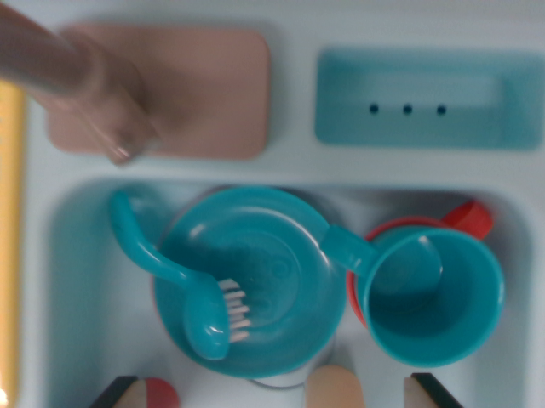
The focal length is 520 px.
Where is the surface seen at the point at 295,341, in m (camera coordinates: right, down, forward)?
(0.010, 0.068, 0.268)

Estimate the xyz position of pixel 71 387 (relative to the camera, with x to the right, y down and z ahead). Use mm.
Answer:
(-95, 82, 242)

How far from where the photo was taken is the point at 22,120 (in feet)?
0.677

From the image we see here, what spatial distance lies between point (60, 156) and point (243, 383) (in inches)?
6.01

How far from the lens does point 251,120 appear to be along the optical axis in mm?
194

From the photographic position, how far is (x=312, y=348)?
0.871 feet

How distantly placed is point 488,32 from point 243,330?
17.9cm

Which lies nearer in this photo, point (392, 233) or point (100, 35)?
point (100, 35)

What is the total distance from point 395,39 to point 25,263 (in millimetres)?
174

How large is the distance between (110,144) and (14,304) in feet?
0.317

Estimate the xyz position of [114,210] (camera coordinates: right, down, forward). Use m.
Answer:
(-0.079, 0.000, 0.256)

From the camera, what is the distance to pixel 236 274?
27.1 centimetres

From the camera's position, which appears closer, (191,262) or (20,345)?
(20,345)

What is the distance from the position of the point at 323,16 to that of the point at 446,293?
13.6cm

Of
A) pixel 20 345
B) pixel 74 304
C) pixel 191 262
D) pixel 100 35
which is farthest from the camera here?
pixel 191 262

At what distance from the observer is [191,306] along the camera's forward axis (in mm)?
246

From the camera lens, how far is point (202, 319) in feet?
0.792

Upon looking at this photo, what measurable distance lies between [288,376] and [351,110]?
14.4 cm

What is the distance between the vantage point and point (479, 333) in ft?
0.712

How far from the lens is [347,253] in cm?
21.1

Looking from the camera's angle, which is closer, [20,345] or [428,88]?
[20,345]

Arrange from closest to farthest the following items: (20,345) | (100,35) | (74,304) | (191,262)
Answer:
(100,35)
(20,345)
(74,304)
(191,262)

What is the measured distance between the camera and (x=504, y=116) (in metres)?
0.243
